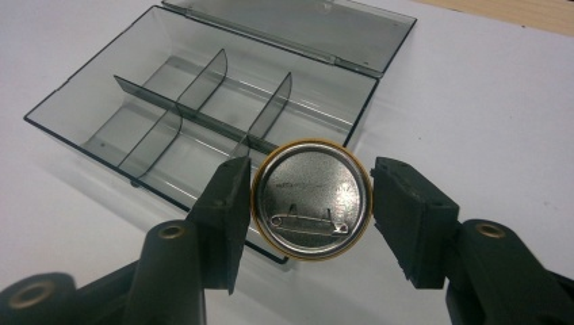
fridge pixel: not in view
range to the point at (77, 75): 19.1 centimetres
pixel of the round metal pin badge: (312, 199)
